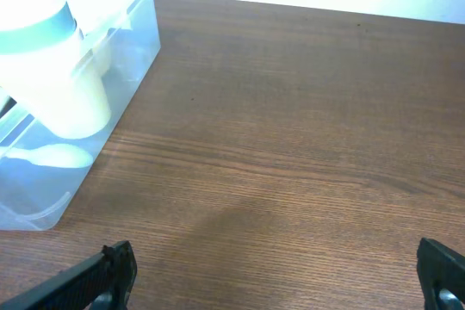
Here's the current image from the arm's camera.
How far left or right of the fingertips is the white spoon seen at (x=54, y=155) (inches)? 7 inches to the left.
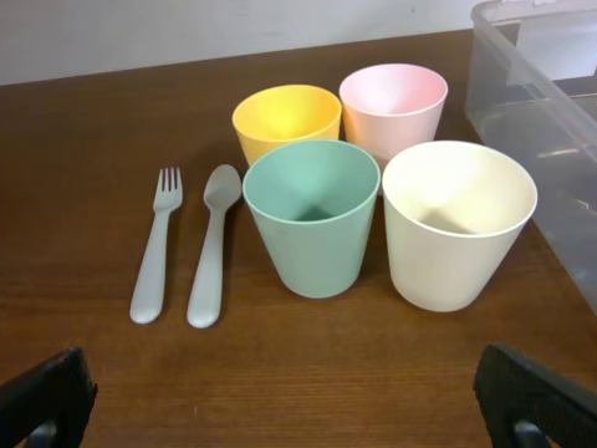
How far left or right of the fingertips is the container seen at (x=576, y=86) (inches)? 11 inches to the right.
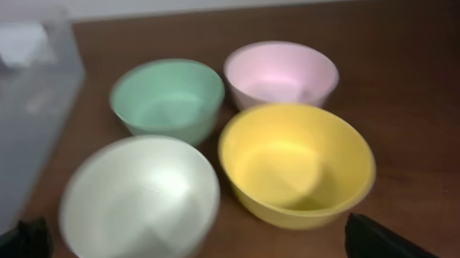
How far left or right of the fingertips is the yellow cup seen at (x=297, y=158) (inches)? 4 inches to the right.
